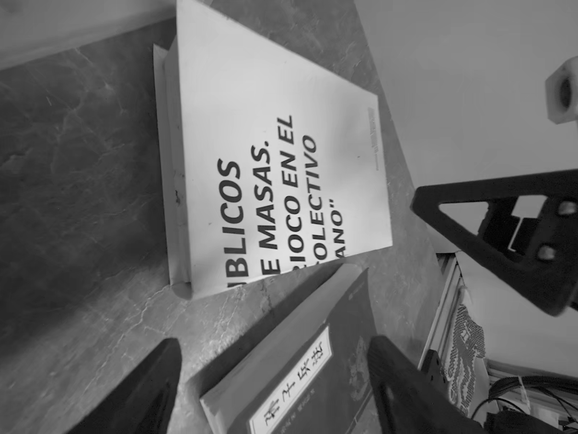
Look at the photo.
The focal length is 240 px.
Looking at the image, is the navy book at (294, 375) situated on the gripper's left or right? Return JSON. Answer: {"result": "right"}
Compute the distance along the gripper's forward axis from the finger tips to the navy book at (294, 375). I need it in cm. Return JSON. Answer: {"result_cm": 5.2}
